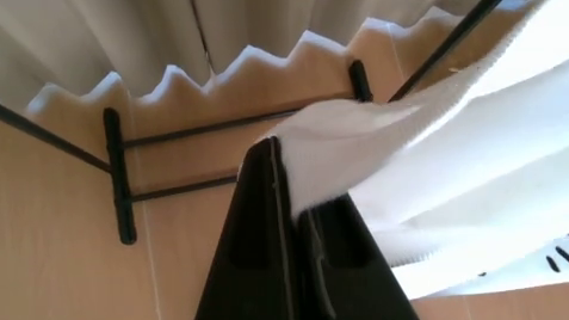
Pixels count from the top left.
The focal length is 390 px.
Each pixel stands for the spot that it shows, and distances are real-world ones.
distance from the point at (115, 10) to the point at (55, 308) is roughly 78 cm
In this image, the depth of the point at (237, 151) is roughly 113 cm.
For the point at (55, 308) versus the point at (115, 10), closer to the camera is the point at (115, 10).
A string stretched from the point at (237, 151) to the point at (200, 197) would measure 17 cm.
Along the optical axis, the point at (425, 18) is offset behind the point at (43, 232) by 23 cm.
